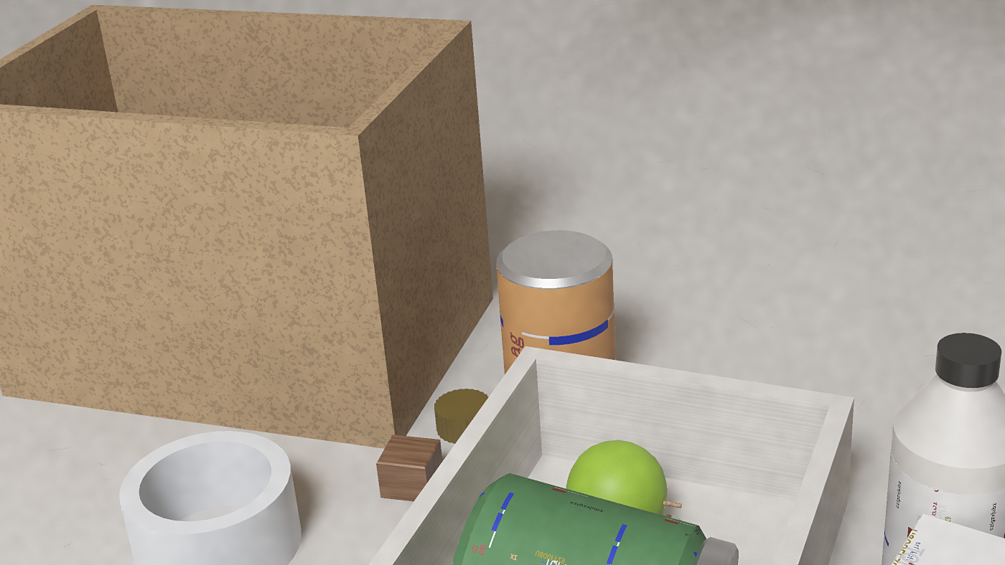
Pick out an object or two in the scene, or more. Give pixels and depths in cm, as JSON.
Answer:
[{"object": "can", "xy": [556, 295], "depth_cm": 88.6}, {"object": "bottle", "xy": [950, 446], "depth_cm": 69.8}]

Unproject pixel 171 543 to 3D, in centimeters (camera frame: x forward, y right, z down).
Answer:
(79.3, -18.2, 14.4)

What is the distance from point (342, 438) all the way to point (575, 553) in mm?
331

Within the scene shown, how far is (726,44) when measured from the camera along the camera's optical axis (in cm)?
154.2

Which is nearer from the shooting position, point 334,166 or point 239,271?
point 334,166

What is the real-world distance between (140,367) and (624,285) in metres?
0.36

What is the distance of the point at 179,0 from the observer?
180.8cm

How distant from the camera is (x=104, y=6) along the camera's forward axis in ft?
3.50

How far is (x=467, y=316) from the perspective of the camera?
3.405 ft

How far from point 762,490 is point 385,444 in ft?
0.79

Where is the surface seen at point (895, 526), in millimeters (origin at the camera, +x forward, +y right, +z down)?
(741, 202, 126)

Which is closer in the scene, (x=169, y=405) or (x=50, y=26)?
(x=169, y=405)

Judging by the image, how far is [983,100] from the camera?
53.70 inches

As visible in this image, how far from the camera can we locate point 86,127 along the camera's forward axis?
34.55 inches

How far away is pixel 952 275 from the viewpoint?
1077 mm

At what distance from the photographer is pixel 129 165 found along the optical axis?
2.892 feet

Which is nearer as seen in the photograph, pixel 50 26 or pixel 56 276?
pixel 56 276

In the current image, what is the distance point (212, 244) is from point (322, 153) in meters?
0.11
